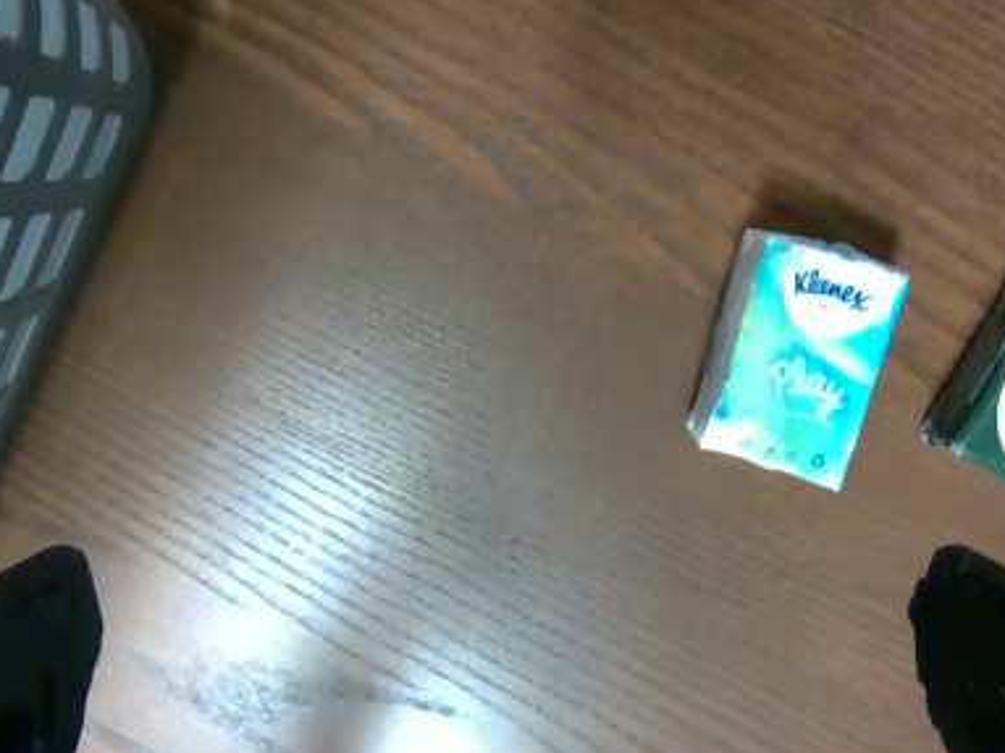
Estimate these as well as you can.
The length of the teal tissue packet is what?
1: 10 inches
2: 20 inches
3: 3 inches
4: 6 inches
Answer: 3
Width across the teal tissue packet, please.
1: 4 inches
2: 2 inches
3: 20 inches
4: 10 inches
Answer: 2
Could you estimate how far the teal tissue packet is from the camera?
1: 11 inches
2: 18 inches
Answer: 1
